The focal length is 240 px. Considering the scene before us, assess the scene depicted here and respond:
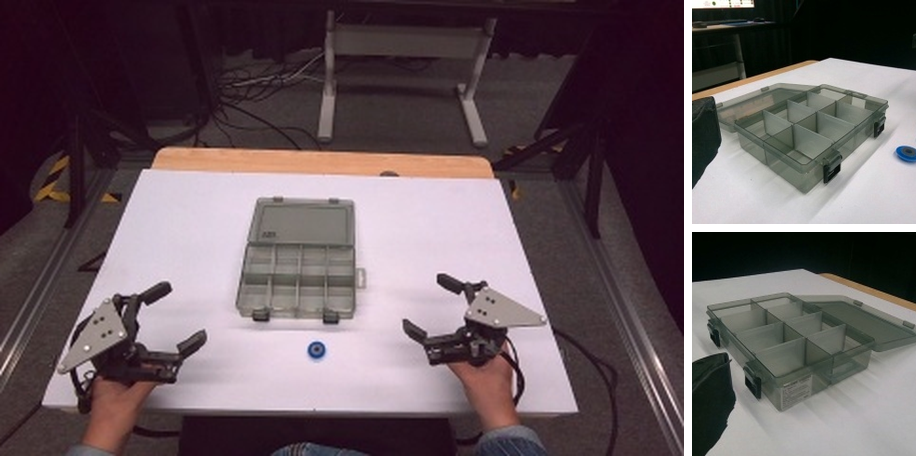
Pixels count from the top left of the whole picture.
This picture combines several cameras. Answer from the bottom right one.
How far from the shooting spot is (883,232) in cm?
127.0

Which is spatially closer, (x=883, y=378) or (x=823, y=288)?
(x=883, y=378)

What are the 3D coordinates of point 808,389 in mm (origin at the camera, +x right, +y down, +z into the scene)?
(5, 45, 232)

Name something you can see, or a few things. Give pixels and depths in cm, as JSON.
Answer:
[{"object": "box", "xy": [794, 346], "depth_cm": 26.0}]

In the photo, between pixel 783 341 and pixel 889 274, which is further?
pixel 889 274

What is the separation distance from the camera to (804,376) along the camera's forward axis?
21.3 centimetres

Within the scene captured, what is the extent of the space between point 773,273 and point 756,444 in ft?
1.79

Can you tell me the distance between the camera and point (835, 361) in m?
0.23

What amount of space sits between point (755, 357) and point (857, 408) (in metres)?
0.11

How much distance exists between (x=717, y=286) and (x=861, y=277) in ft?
4.03

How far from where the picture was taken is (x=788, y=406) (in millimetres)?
226

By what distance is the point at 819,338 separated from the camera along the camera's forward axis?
0.913ft

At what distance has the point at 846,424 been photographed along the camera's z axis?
0.21 metres

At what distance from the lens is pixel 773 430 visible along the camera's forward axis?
207 mm

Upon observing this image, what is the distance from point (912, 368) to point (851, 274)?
4.625ft

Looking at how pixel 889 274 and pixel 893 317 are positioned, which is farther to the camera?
pixel 889 274

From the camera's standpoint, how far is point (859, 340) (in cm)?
28.7

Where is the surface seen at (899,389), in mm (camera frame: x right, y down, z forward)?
(107, 51, 256)
